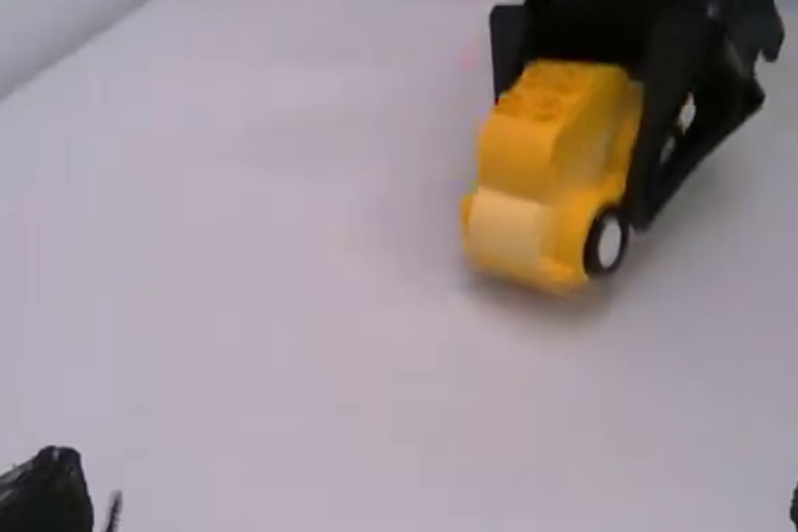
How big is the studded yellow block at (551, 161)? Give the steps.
True size ≈ 8.6 cm
Edges: (537, 285), (563, 61)
Size in pixels = √((563 - 537)² + (285 - 61)²) = 226 px
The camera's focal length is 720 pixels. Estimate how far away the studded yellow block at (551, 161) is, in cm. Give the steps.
Depth = focal length · true size / size in pixels = 720 · 8.6 / 226 = 27.4 cm
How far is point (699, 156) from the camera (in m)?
0.281
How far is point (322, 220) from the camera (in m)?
0.339
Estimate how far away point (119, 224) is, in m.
0.354
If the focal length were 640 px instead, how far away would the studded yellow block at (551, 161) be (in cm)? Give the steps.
Depth = focal length · true size / size in pixels = 640 · 8.6 / 226 = 24.4 cm
